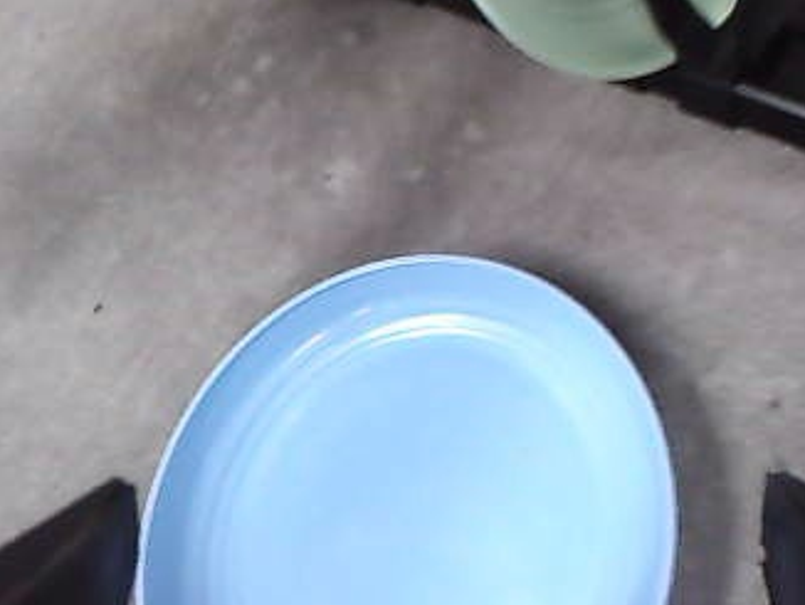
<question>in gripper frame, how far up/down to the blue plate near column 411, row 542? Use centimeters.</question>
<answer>Move 16.5 cm down.</answer>
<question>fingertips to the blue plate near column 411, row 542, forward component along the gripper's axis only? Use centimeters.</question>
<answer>22.0 cm from the fingertips.</answer>
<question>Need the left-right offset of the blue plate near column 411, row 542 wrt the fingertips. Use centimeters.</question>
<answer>1.4 cm left or so.</answer>
